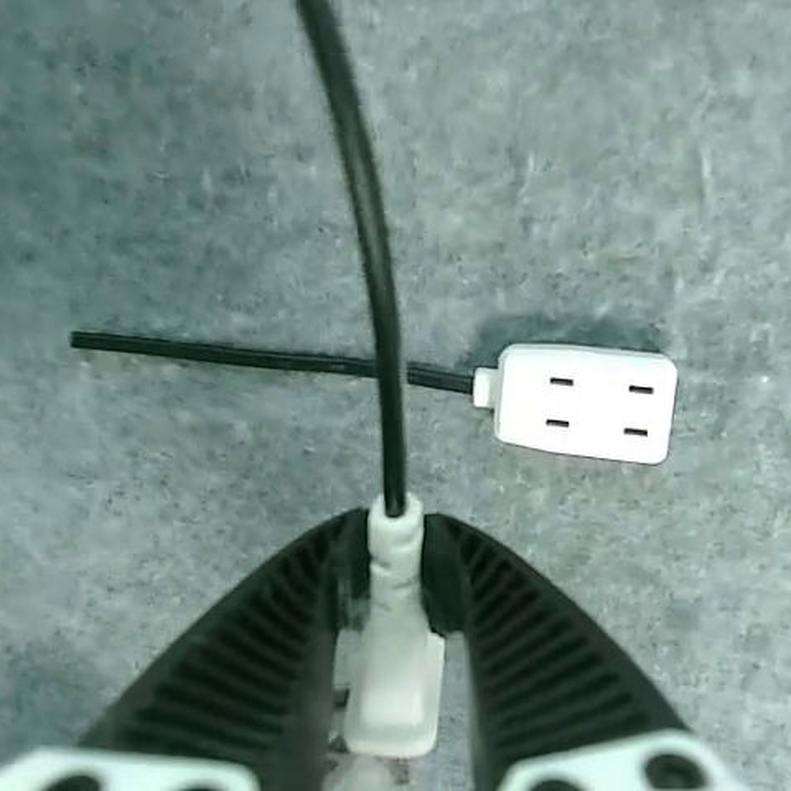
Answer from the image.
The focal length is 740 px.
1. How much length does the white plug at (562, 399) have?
5.7 cm
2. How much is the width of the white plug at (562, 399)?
3.0 cm
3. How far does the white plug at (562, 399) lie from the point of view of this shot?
20.7 cm
